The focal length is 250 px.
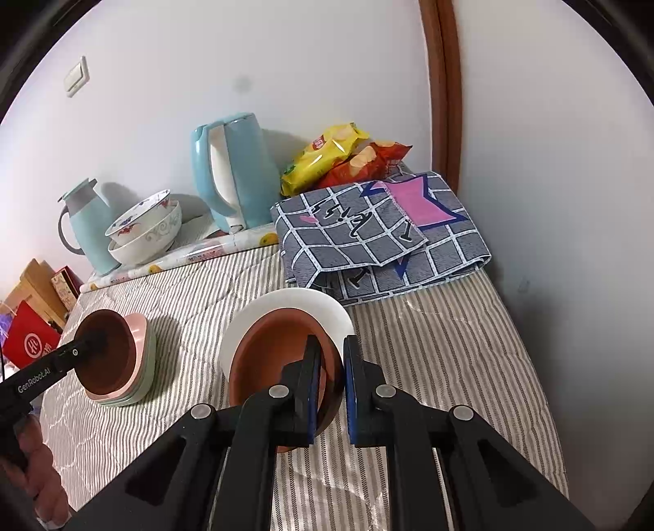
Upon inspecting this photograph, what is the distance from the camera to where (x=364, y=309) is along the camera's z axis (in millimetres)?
291

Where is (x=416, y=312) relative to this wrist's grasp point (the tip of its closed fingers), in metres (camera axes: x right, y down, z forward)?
(0.097, 0.004, 0.150)

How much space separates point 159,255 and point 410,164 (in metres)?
0.595

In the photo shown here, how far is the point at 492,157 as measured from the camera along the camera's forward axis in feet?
1.159

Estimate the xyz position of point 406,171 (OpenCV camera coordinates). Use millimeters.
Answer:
(161, -230, 492)

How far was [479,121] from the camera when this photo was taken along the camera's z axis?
13.61 inches

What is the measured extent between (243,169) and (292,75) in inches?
9.14

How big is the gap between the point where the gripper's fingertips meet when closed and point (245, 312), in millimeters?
142

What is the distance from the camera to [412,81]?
0.392 metres

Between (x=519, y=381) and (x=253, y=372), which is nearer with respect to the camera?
(x=253, y=372)

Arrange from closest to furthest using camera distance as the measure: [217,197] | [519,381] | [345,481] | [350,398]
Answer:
1. [350,398]
2. [345,481]
3. [519,381]
4. [217,197]

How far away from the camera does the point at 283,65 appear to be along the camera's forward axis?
0.352 meters

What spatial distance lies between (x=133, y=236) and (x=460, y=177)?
708mm

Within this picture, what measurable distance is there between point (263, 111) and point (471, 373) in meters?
0.557

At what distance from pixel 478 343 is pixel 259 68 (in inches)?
22.78

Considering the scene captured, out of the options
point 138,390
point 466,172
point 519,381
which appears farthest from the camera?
point 466,172

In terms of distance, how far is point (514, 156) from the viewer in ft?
0.964

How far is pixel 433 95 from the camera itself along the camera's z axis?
0.402m

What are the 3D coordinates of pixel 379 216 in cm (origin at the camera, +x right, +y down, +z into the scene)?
(6.5, -8.4, 33.4)

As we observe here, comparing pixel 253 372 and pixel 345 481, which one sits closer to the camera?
pixel 253 372

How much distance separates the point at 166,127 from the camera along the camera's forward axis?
387 mm

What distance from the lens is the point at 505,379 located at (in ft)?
0.659

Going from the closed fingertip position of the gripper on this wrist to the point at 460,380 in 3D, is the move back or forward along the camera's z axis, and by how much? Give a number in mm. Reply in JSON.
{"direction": "forward", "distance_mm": 85}

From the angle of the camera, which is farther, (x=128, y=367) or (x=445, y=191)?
(x=445, y=191)

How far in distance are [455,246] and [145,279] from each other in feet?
1.800

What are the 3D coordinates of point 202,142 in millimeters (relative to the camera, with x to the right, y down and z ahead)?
(-179, -189, 279)

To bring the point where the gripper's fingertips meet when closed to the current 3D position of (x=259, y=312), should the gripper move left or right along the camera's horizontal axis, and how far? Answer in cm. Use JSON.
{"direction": "left", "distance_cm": 7.4}
